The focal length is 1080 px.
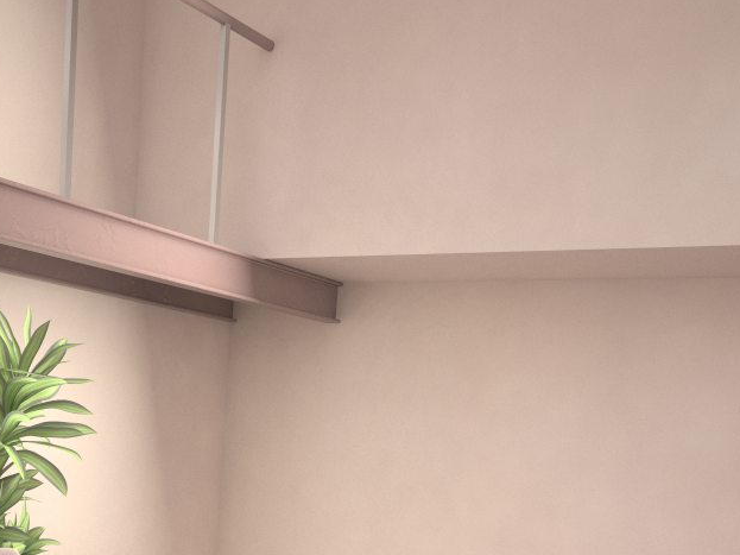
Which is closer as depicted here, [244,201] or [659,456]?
[659,456]

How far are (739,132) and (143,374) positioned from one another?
3.02 meters

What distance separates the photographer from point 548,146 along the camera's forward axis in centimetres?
461

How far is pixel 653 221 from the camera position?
4320 millimetres

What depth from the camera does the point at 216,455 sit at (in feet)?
19.9

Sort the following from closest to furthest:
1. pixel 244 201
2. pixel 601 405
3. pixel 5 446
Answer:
pixel 5 446 < pixel 601 405 < pixel 244 201

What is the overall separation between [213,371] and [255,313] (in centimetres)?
40

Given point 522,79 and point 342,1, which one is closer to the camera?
point 522,79

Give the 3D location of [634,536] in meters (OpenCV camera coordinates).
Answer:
(1.21, 1.14, 4.79)

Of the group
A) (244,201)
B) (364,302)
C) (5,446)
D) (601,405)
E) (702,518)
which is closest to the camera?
(5,446)

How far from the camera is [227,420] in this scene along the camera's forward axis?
611 cm

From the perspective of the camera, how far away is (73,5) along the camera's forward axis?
438cm

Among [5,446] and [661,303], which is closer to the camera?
[5,446]

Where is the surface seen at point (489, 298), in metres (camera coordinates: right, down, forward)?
(0.58, 0.11, 5.38)

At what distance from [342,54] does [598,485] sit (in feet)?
7.32

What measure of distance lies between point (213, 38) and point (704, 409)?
2.89 m

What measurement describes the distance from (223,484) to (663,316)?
102 inches

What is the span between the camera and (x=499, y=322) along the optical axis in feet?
17.5

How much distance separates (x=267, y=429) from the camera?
19.5 feet

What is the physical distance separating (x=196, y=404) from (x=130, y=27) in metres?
1.86

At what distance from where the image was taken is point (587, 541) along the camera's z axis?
193 inches

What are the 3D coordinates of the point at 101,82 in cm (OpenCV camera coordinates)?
(-128, -89, 560)

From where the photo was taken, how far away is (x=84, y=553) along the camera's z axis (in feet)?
16.9
